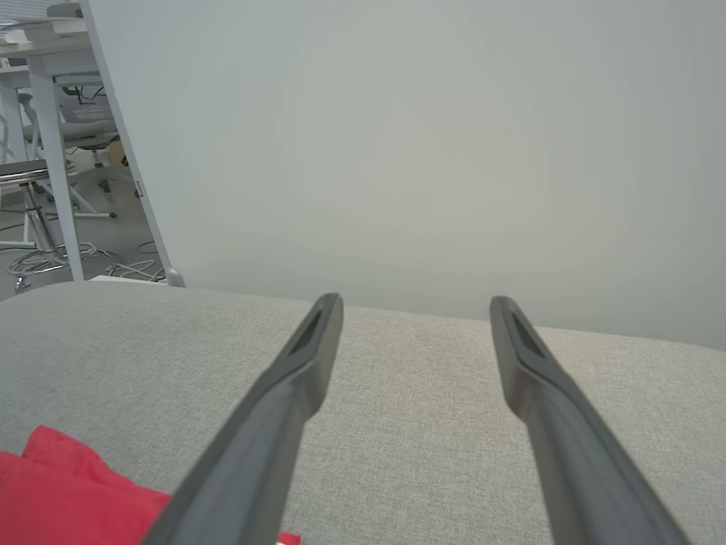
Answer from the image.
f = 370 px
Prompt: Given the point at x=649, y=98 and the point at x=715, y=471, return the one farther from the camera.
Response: The more distant is the point at x=649, y=98.

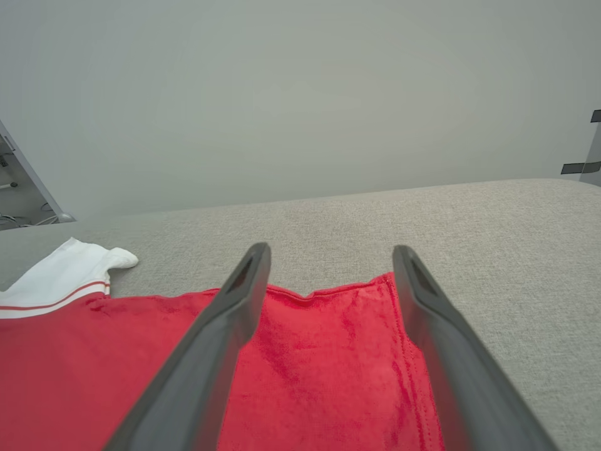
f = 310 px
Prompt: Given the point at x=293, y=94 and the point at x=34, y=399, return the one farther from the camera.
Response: The more distant is the point at x=293, y=94.

